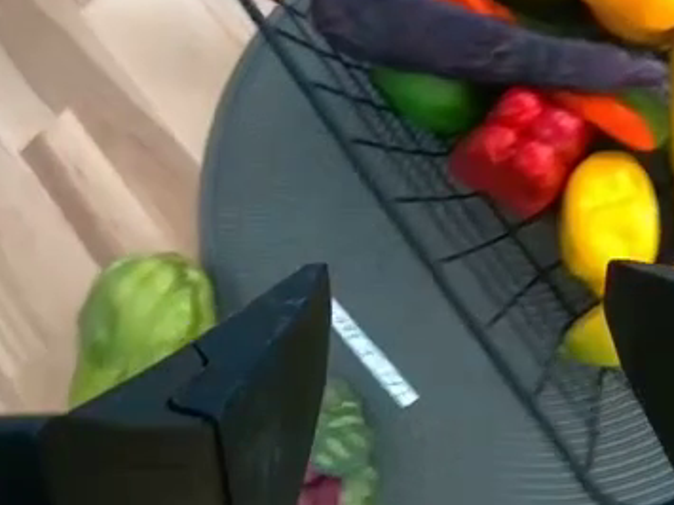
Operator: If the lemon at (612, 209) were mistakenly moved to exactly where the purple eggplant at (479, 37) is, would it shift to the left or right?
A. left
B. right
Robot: A.
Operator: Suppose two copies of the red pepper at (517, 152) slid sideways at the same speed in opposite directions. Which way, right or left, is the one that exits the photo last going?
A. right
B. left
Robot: B.
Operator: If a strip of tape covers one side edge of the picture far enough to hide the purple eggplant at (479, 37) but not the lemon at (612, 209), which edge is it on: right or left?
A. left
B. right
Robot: A.
